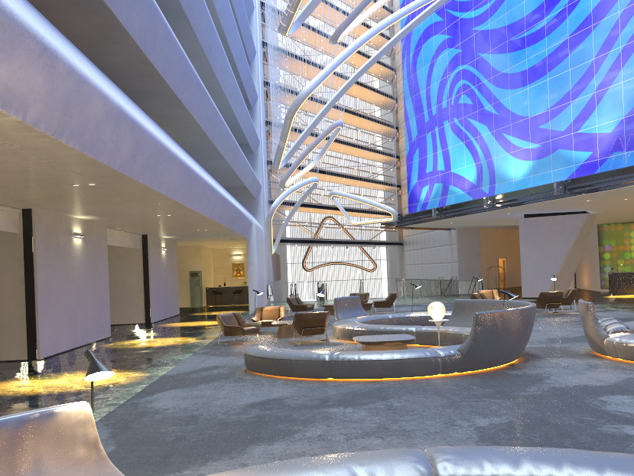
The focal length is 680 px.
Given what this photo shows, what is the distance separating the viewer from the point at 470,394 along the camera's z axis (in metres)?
9.00

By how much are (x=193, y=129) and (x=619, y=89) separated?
1527 cm

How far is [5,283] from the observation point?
50.6 feet

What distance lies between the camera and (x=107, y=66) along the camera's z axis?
16.1m

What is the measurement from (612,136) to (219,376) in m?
19.3

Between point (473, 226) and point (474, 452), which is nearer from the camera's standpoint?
point (474, 452)

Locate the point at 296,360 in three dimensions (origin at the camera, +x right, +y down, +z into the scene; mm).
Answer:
(-331, 1962, 10835)

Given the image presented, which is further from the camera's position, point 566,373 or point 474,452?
point 566,373

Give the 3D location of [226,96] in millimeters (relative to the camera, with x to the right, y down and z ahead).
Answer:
(-3461, -5407, 26322)

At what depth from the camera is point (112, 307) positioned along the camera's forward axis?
2617 centimetres

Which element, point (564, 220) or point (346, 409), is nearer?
point (346, 409)

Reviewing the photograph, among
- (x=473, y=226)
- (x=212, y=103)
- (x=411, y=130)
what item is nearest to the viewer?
(x=212, y=103)

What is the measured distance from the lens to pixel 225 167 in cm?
3183

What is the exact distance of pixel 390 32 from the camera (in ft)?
199

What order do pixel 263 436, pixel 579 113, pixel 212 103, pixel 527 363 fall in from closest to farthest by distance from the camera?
pixel 263 436 → pixel 527 363 → pixel 212 103 → pixel 579 113

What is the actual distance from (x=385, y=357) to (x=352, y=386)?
778mm

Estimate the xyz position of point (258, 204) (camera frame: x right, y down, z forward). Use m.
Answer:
(-3.37, -1.89, 38.97)

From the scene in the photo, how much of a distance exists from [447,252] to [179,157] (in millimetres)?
36184

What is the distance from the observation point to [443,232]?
48.8 m

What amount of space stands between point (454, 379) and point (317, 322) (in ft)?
21.0

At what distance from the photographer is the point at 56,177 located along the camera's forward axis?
11.3 meters

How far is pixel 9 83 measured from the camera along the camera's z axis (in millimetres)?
6737

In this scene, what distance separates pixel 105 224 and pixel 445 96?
873 inches
